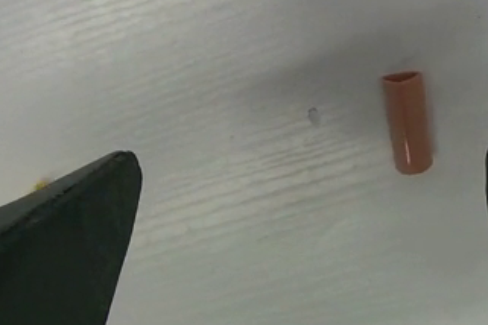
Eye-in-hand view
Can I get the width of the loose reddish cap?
about 1.3 centimeters

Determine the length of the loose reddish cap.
about 3.2 centimeters

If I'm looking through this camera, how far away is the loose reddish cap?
about 18.2 centimeters

